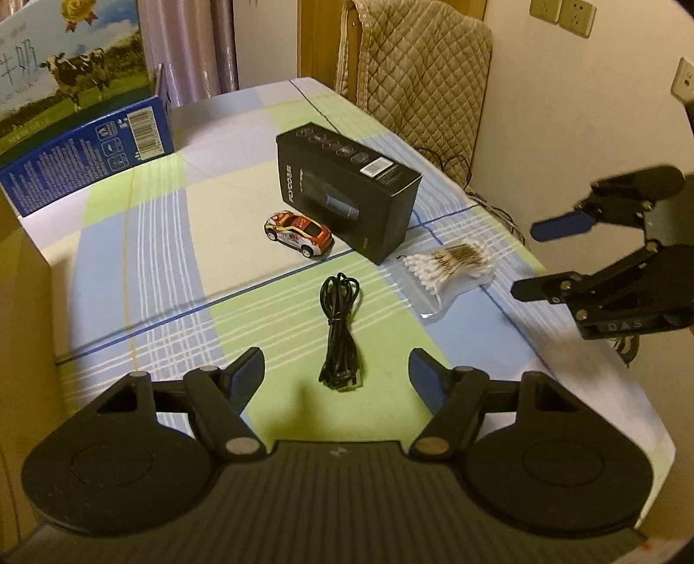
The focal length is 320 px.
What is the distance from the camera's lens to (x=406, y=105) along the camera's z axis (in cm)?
64.5

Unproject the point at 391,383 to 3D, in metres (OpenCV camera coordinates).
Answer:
(0.038, 0.078, 0.219)

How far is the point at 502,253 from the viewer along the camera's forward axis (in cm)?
30.3

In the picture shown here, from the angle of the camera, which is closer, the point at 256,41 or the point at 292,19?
the point at 292,19

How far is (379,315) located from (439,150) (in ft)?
2.226

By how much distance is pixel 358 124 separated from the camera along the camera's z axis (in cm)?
44.8

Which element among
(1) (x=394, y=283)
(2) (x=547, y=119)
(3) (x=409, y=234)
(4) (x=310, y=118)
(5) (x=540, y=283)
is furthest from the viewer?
(2) (x=547, y=119)

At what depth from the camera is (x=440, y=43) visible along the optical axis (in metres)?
0.568

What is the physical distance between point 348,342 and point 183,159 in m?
0.335

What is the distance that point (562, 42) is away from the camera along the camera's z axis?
44.2 cm

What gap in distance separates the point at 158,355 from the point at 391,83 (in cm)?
64.4

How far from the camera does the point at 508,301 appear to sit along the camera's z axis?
0.267m

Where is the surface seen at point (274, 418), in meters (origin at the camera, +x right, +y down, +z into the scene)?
(-0.043, 0.097, 0.200)

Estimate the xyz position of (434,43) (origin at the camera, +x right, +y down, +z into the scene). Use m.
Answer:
(0.214, -0.515, 0.562)

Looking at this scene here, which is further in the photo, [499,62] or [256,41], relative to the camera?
[256,41]

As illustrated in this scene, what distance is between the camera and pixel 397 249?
0.299 meters

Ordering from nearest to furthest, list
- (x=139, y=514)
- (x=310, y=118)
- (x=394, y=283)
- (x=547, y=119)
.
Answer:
(x=139, y=514) → (x=394, y=283) → (x=310, y=118) → (x=547, y=119)

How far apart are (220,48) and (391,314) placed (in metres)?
1.349

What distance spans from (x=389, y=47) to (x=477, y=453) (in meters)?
0.698

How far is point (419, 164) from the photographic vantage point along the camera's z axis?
391 millimetres

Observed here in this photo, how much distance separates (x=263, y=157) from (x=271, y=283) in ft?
0.644

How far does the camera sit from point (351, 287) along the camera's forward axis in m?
0.264

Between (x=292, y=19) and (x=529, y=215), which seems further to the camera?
(x=529, y=215)
